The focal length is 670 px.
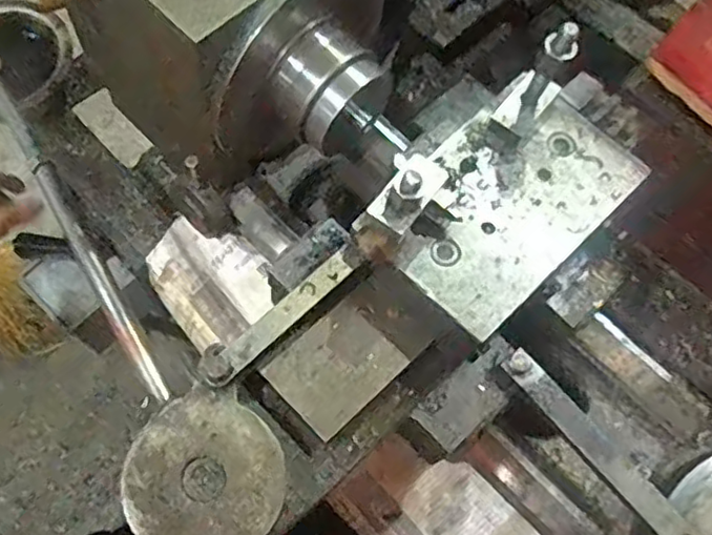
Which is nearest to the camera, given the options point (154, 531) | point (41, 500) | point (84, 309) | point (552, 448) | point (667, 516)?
point (154, 531)

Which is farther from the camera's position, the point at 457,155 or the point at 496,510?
the point at 496,510

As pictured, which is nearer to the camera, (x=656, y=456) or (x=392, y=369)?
(x=392, y=369)

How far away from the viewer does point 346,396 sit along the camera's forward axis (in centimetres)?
44.1

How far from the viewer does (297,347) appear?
1.479 feet

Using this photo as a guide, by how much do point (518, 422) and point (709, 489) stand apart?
122 millimetres

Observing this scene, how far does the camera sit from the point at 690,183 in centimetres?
62.3

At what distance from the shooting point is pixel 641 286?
2.207 feet

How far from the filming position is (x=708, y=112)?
1.725ft

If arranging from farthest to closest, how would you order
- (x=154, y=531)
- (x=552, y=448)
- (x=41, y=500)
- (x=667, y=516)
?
(x=41, y=500)
(x=552, y=448)
(x=667, y=516)
(x=154, y=531)

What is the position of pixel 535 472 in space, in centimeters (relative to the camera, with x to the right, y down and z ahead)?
(11.9, 14.0, 46.8)

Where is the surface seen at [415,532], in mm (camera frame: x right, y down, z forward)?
(47, 219, 555)

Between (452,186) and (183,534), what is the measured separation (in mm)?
281

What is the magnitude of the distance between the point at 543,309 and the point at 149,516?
306mm

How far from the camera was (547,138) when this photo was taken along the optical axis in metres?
0.486

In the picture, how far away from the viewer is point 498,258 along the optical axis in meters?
0.448

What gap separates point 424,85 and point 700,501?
478mm

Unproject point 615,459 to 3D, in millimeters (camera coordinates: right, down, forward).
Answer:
(165, 125, 452)

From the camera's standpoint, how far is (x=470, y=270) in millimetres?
443

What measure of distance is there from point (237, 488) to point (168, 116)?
34.5 cm

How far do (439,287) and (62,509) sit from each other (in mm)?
1087

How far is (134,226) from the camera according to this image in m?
0.680

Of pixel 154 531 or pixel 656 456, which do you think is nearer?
pixel 154 531
